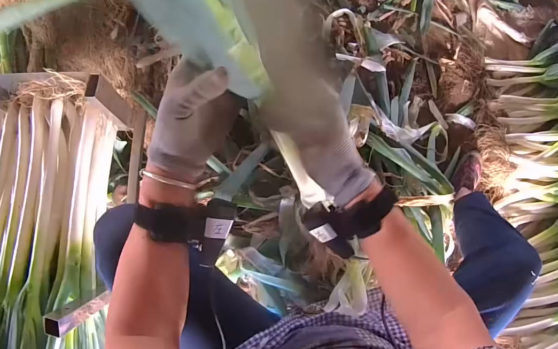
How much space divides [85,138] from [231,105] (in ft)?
0.97

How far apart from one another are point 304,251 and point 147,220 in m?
0.41

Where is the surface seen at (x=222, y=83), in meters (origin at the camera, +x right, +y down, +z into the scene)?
(-0.047, -0.075, 0.263)

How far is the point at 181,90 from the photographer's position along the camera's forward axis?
26.3 centimetres

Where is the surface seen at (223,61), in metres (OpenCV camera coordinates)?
(-0.049, -0.100, 0.278)

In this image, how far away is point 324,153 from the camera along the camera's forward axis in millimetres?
307

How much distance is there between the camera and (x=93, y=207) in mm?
498

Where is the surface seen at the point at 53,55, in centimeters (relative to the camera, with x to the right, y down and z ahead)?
(-55.3, -28.3, 63.0)

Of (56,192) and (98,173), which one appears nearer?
(56,192)

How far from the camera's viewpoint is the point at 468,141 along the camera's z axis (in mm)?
886

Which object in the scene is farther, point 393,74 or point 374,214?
point 393,74

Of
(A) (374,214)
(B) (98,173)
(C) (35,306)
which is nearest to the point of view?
(A) (374,214)

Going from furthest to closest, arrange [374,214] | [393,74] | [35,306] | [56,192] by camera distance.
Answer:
[393,74] > [56,192] > [35,306] > [374,214]

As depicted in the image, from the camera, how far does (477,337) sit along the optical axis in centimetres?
24.8

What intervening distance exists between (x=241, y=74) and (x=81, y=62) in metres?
0.58

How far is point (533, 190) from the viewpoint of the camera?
2.752ft

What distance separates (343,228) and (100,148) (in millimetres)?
428

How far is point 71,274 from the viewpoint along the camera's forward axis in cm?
41.7

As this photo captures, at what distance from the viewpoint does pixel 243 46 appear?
29.0 centimetres

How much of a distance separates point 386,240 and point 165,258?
216 millimetres

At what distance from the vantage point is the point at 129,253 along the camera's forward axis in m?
0.29

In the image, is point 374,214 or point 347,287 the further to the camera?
point 347,287

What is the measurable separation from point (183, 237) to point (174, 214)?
0.03 meters
